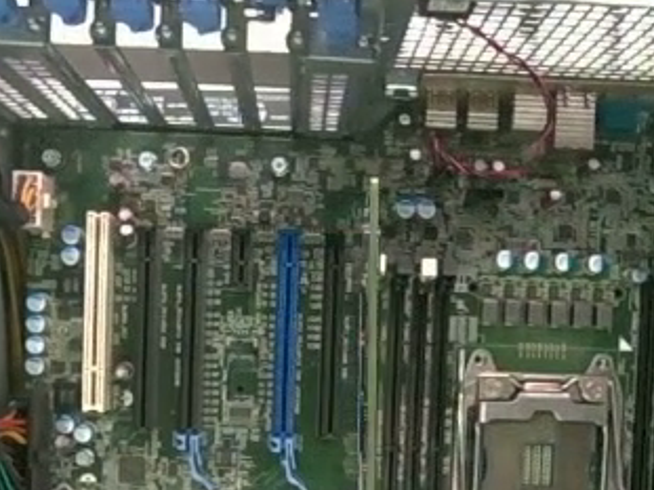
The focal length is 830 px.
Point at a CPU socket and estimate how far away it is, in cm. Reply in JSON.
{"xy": [537, 470], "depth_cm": 37.5}
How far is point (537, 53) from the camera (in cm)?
30.4
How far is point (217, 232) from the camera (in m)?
0.37
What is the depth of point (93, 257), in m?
0.35
